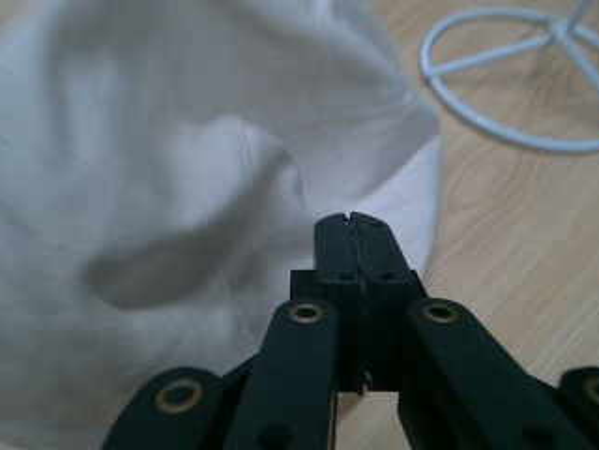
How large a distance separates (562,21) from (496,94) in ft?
0.352

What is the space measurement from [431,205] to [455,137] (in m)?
0.055

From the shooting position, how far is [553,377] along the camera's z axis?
0.154 metres

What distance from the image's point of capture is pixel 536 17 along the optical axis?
0.287 m

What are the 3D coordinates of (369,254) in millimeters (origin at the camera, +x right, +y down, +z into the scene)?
(16, 6, 90)

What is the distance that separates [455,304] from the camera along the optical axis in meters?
0.075

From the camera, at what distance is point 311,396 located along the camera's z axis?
0.054 meters

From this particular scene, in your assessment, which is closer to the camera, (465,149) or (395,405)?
(395,405)

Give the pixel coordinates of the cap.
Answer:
(141,169)

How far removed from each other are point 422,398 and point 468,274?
12.2 centimetres

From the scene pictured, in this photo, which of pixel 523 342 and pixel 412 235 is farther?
pixel 412 235

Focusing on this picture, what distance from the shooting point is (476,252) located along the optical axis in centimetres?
18.4

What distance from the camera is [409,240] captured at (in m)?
0.183

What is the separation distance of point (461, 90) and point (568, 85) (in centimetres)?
7.0

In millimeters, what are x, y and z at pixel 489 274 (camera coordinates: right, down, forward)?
(84, 22, 178)

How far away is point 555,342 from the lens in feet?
0.530

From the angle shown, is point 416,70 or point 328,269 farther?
point 416,70

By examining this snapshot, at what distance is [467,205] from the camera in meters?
0.199
